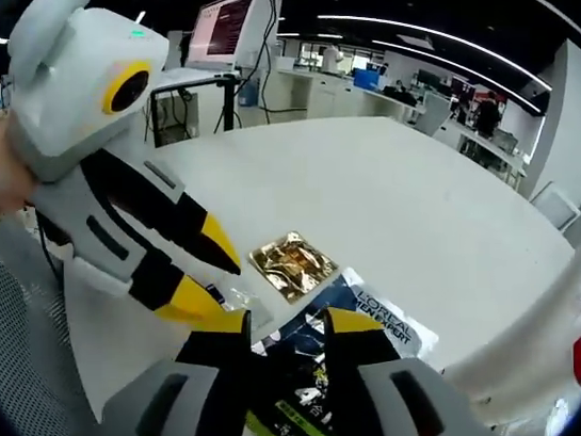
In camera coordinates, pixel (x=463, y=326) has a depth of 6 inches.
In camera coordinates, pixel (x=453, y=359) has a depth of 5 inches.
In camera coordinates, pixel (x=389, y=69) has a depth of 163 inches.
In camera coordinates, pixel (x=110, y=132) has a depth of 3 inches.
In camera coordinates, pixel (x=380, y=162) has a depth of 18 inches.
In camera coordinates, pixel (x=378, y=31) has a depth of 141 inches.
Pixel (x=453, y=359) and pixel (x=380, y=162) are 16 inches apart.
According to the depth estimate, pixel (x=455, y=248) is 10 inches from the camera.
